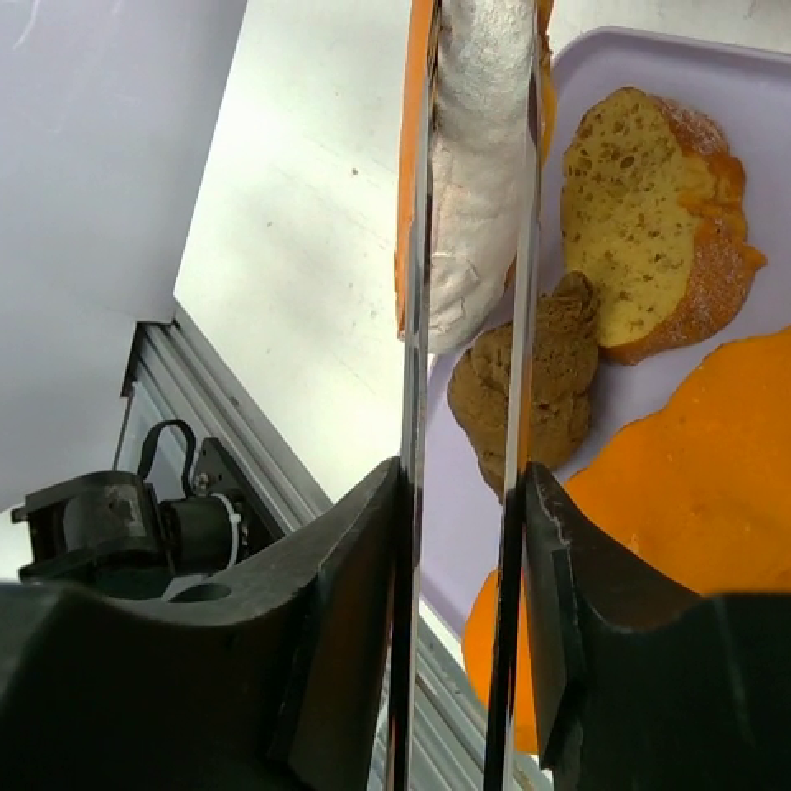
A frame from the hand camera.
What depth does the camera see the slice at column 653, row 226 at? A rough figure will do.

From the lens, the slice at column 653, row 226 is about 260 millimetres away.

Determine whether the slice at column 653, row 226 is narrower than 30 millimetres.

No.

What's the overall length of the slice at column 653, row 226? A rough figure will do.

The longest visible dimension of the slice at column 653, row 226 is 112 millimetres.

